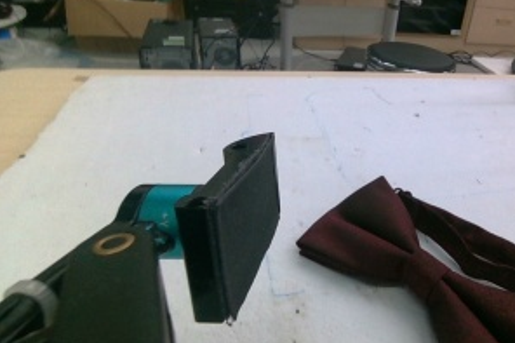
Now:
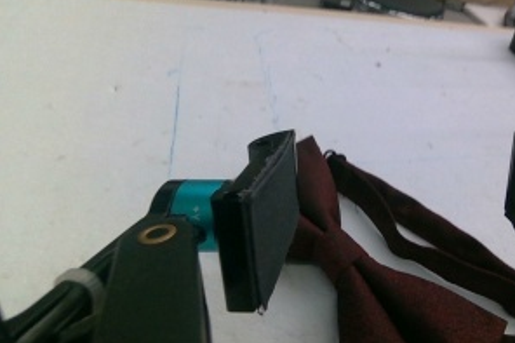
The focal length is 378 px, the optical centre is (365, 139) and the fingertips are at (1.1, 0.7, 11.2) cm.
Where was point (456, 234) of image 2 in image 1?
out of view
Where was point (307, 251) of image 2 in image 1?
[397, 272]
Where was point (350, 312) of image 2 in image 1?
[447, 318]
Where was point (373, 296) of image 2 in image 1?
[464, 305]
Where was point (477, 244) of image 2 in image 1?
out of view
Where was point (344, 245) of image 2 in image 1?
[430, 263]
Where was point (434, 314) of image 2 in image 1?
out of view
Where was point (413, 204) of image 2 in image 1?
[477, 230]
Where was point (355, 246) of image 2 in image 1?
[440, 264]
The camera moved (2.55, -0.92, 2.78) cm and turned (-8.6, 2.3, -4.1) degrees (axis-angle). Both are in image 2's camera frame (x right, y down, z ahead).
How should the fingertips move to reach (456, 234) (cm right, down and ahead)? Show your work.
Match in image 1: out of view, so can't triangulate
Depth by eye ≈ 16.4 cm
Right of the camera = (x - centre x) · depth / focal length = (456 - 365) · 16.4 / 378 = 3.9 cm
Down from the camera = (y - centre y) · depth / focal length = (234 - 139) · 16.4 / 378 = 4.1 cm
From the fingertips = (right, down, depth) - fingertips = (3.9, 4.1, 16.4) - (1.1, 0.7, 11.2) = (2.8, 3.4, 5.2) cm
Would the fingertips close on that exact spot? no
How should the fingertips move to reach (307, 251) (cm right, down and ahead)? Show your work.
Match in image 1: (397, 272)
Lens distortion: small
With the camera's turn undone = (397, 272) rotated by (8.6, -2.3, 4.1) degrees = (374, 212)
Parallax in x = 374 - 307 = 67 px
Pixels from centre = 374 - 365 = 9 px
Depth = (focal length · move right - pixels from centre · move ahead) / parallax = (378 · 2.55 - 9 · 2.78) / 67 = (963.9 - 25.02) / 67 = 938.88 / 67 = 14.0 cm
Right of the camera = (x - centre x) · depth / focal length = (307 - 365) · 14.0 / 378 = -2.1 cm
Down from the camera = (y - centre y) · depth / focal length = (251 - 139) · 14.0 / 378 = 4.1 cm
From the fingertips = (right, down, depth) - fingertips = (-2.1, 4.1, 14.0) - (1.1, 0.7, 11.2) = (-3.2, 3.4, 2.8) cm
Would the fingertips close on that exact spot? no
